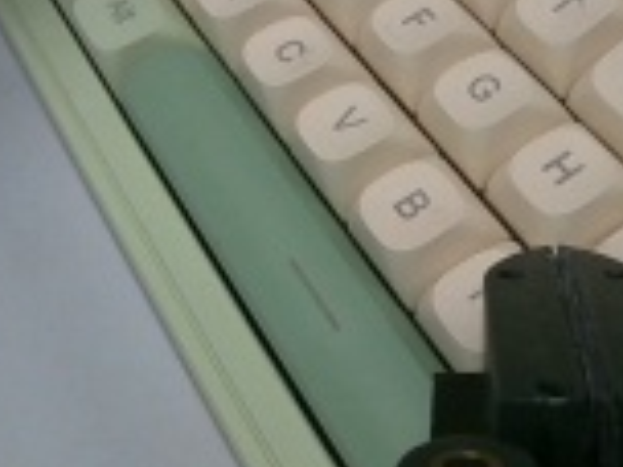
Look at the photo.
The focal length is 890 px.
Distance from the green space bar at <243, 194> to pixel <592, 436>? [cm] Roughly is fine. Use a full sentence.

The vector from pixel <592, 436> to the green space bar at <243, 194> has a length of 8cm.

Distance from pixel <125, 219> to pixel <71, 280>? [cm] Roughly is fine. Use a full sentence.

The vector from pixel <71, 280> to pixel <125, 219> has a length of 3cm.

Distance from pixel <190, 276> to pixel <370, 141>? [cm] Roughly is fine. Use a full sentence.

The vector from pixel <370, 141> to pixel <190, 276> has a length of 3cm.

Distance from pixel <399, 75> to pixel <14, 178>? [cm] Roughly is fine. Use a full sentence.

The vector from pixel <14, 178> to pixel <399, 75> has a length of 9cm.

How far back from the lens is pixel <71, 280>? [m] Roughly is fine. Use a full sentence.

From the lens, pixel <71, 280> is about 0.17m away.

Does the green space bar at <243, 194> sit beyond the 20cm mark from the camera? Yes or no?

no

